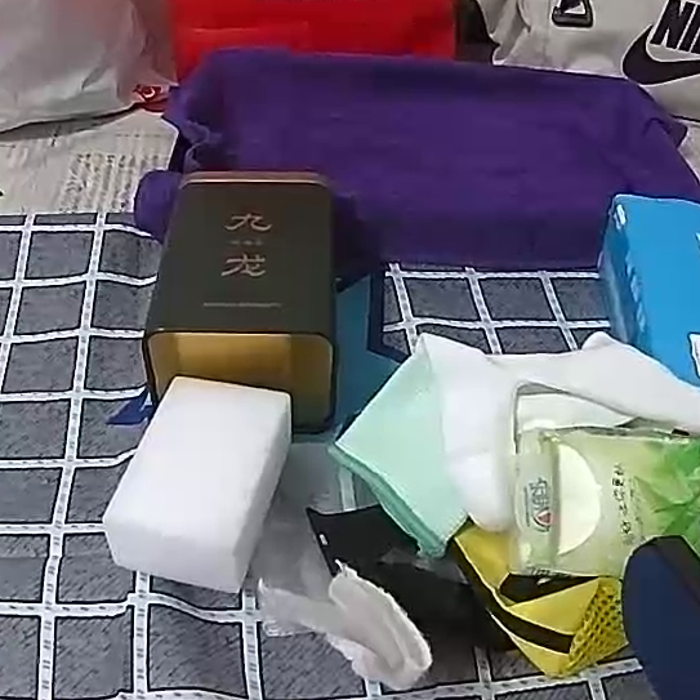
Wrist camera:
Q1. If the camera pans steadily, which direction, left or right, keeps the white sponge block at x=191, y=500 in view the longest?
A1. left

Q2. If the camera pans left, will the white sponge block at x=191, y=500 drift toward the middle of the frame?
A2. yes

Q3. Turn this picture through a half turn: is the blue tissue pack then on the left or right of it?
A3. left

